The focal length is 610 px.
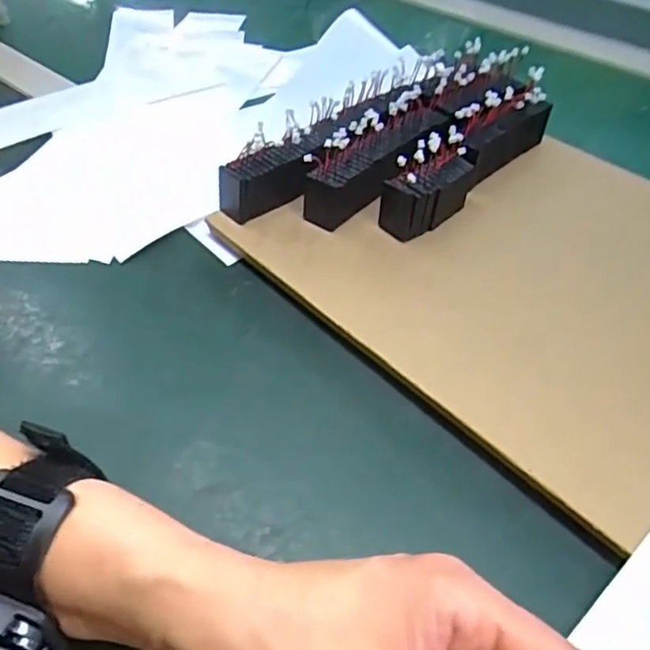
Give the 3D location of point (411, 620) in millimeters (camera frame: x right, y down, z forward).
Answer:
(26, 89, 186)

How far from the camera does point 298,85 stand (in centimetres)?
53.3

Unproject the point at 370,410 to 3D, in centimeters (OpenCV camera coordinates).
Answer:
(2.4, 4.6, 33.0)

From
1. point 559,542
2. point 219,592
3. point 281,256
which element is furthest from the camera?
point 281,256

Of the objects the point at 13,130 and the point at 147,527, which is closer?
the point at 147,527

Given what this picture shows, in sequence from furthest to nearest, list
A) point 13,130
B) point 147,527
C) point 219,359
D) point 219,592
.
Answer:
1. point 13,130
2. point 219,359
3. point 147,527
4. point 219,592

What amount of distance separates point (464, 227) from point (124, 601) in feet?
1.02

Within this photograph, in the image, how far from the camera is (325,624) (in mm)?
181

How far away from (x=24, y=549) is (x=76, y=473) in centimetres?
3.3

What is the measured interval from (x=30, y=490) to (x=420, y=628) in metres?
0.14

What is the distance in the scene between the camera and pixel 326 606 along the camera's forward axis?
0.18 metres

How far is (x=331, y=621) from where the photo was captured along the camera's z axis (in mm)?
182

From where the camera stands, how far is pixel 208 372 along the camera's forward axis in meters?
0.35

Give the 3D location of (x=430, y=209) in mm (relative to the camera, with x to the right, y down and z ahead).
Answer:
(67, -73, 390)

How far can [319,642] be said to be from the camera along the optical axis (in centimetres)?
17.7

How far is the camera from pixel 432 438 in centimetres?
31.3

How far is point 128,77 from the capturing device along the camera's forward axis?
0.57 m

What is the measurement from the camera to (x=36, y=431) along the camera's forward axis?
227 mm

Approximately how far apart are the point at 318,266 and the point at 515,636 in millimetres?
271

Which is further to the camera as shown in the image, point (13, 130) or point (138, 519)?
point (13, 130)

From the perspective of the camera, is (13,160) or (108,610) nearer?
(108,610)

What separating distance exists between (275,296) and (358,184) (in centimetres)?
9.5
